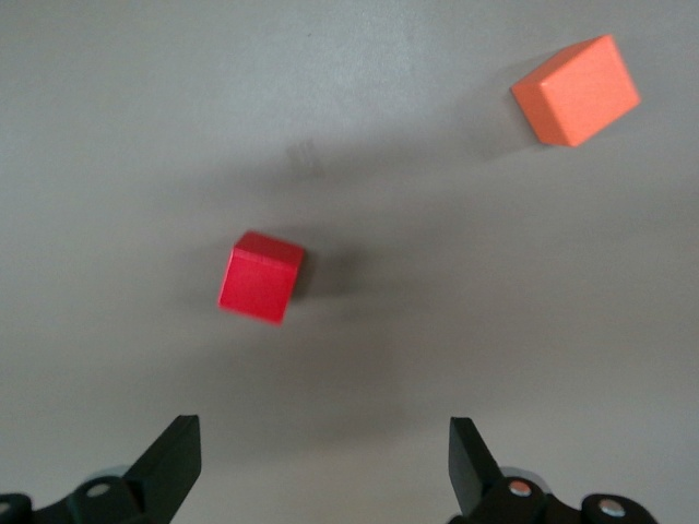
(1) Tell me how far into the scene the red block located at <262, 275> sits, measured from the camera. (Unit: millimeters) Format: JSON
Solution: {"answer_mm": 295}
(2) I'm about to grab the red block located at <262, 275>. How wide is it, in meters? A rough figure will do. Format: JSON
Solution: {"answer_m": 0.05}
